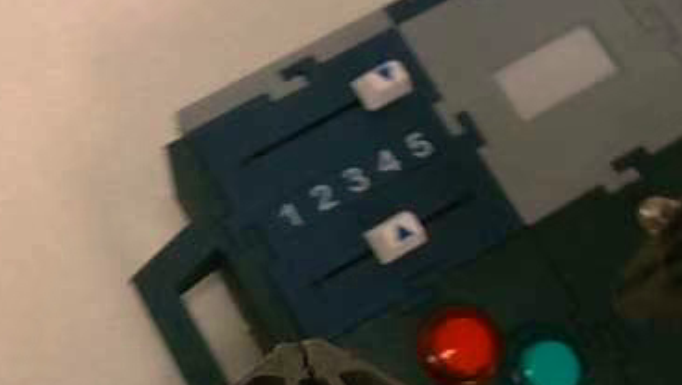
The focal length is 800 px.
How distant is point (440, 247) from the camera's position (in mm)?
330

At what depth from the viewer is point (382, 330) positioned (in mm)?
318

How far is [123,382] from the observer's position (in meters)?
0.346

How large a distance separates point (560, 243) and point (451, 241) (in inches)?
1.78

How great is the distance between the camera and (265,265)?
31.7 cm

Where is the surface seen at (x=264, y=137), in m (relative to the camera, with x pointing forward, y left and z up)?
(0.333, 0.033, 0.022)

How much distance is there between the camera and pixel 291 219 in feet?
1.064

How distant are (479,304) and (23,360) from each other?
19.9 cm

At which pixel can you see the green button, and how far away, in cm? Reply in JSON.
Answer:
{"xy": [549, 371], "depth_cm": 31.4}

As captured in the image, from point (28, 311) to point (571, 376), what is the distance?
232mm

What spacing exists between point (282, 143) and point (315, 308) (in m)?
0.070

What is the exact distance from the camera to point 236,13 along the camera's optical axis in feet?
1.312

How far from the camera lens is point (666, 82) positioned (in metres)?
0.364

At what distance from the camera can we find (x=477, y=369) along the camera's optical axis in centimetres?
31.0

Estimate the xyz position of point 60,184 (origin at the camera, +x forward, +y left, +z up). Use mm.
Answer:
(366, 132, 4)
